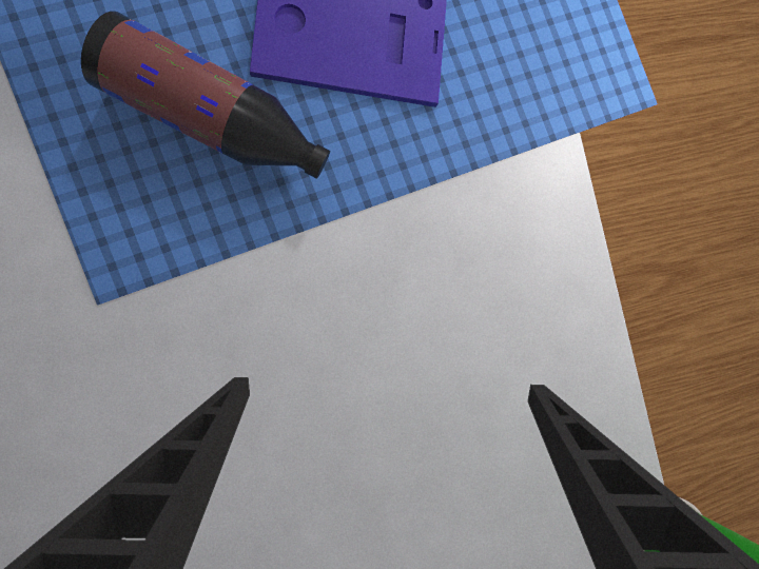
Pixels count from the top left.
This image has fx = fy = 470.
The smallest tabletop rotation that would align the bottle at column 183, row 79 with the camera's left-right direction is 26°.
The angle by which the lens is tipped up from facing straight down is 10°.
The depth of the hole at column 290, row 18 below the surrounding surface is 5 mm.
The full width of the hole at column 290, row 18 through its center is 31 mm.
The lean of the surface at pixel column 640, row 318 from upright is 90°.
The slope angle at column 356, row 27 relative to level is 0°.
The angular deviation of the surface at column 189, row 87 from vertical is 80°.
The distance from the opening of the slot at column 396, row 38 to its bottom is 5 mm.
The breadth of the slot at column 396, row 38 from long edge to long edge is 18 mm.
